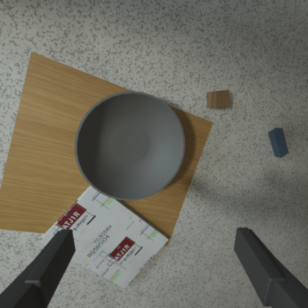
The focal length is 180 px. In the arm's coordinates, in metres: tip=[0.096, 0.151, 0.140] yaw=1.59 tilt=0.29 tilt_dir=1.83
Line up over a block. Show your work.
Block: pixel (218, 99)
Where the gripper would land: (120, 160)
Offset right in the picture ≈ 0.162 m
Offset up in the picture ≈ 0.096 m
Picture right, in the arm's axes = (cos(yaw), sin(yaw)) = (cos(1.59), sin(1.59)) = (-0.019, 1.000)
Picture up, in the arm's axes = (-sin(yaw), cos(yaw)) = (-1.000, -0.019)
Move = offset right × picture right + offset up × picture up = 0.162 × (-0.019, 1.000) + 0.096 × (-1.000, -0.019) = (-0.099, 0.160) m
Goal = tip + move = (0.096, 0.151) + (-0.099, 0.160) = (-0.003, 0.311) m
Length of the move = √((-0.099)² + 0.160²) = 0.188 m
Already lined up (within 0.02 m)? 0.188 ≥ 0.02, so no
